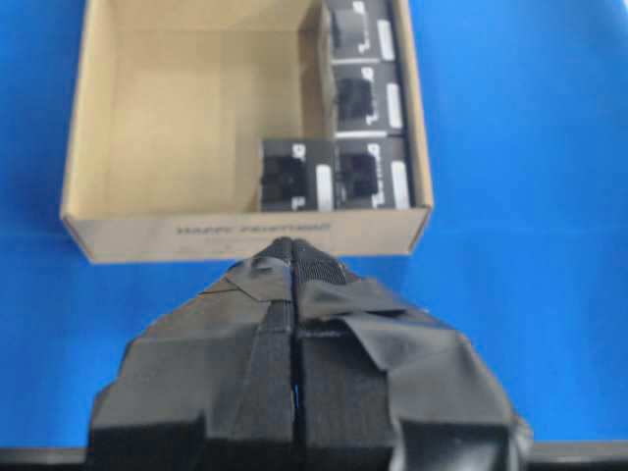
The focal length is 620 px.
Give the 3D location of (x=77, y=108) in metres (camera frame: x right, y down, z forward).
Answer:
(-0.145, -0.079, 0.400)

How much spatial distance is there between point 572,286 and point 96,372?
328 millimetres

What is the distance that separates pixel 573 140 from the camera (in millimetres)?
493

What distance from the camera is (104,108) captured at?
459 millimetres

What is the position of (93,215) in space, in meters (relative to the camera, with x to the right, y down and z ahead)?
(-0.141, -0.011, 0.420)

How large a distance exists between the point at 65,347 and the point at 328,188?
0.650ft

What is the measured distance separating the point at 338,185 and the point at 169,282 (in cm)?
13.2

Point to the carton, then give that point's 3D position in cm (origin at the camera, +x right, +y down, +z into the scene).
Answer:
[178, 118], at (-9.6, -8.8, 48.1)

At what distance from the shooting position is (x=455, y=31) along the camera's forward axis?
0.536 metres

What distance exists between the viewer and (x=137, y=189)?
0.453 meters

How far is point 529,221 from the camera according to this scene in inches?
18.10

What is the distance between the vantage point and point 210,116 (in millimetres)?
483

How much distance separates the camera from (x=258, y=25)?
1.695ft

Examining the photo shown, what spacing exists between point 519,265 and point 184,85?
289mm

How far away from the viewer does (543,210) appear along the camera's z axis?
46.4cm
